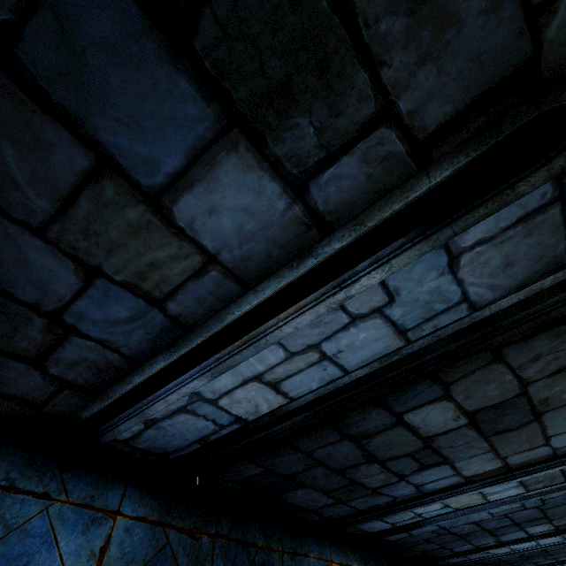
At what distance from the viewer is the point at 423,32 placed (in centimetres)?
89

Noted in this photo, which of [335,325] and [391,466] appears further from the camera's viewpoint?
[391,466]

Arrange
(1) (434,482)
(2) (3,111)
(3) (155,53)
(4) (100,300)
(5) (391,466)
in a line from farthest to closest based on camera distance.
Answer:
(1) (434,482) → (5) (391,466) → (4) (100,300) → (2) (3,111) → (3) (155,53)

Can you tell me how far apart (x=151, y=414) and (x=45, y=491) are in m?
0.92

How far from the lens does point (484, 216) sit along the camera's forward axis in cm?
126

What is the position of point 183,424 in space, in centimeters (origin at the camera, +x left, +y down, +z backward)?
(76, 108, -218)

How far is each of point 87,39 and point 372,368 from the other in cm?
203

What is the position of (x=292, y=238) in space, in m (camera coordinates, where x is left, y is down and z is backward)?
(-0.04, -0.20, -1.29)

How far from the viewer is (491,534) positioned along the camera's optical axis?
15.9ft

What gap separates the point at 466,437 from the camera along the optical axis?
2.59 m

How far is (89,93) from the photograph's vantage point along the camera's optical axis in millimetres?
929

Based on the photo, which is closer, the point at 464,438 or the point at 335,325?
the point at 335,325

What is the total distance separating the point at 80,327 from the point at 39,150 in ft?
3.00

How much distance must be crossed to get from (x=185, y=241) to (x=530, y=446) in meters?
3.72

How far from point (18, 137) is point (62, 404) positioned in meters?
1.74

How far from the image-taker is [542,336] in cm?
180

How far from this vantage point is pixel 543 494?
3.71m

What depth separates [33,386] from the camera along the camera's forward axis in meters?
1.79

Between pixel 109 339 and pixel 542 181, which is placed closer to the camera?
pixel 542 181

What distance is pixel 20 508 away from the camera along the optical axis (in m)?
1.88

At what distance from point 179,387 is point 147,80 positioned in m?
1.69

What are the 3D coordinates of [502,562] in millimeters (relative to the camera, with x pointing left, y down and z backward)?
(-5048, 6409, -6500)

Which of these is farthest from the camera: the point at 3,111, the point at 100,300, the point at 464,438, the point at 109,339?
the point at 464,438
